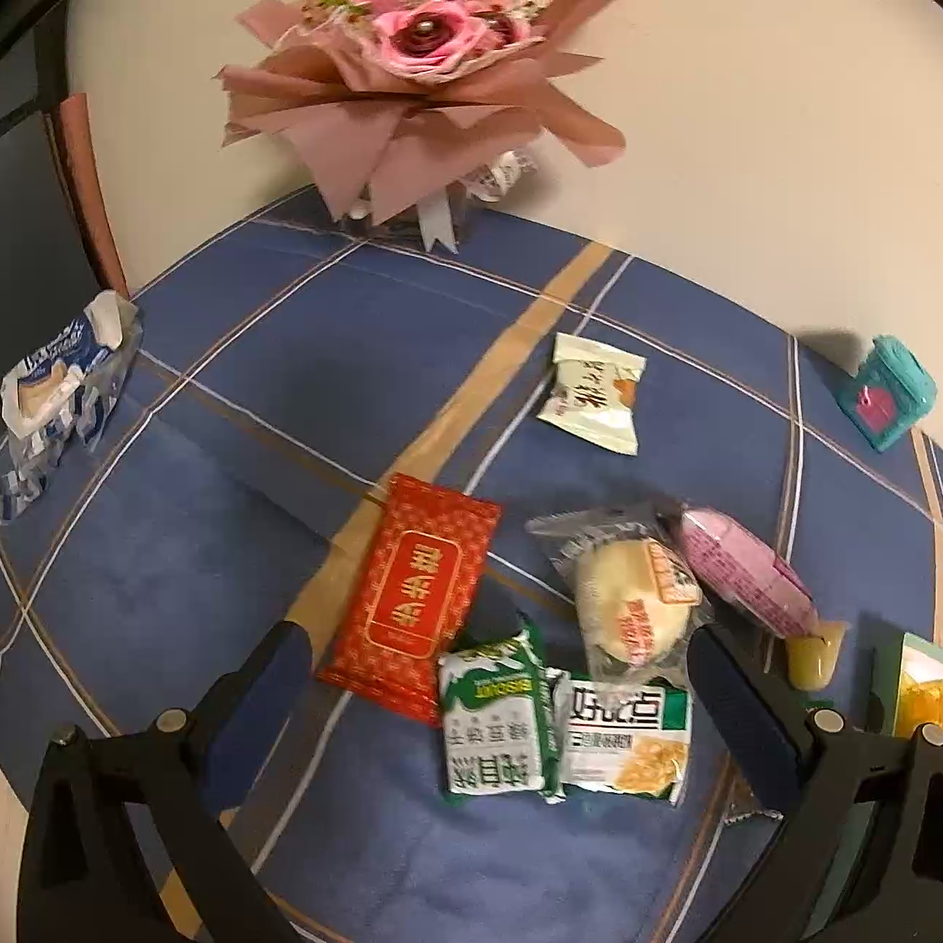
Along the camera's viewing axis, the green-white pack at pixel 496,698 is 15.8 cm out.
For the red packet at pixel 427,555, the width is 5.1 cm.
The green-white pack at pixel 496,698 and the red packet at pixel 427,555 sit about 7.9 cm from each other.
